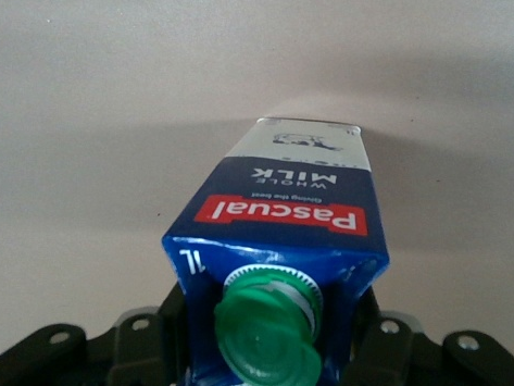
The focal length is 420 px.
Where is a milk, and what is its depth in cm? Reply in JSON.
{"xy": [289, 194], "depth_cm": 15.1}
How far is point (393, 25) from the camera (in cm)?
28.7
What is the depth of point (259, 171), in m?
0.172
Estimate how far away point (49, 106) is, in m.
0.308
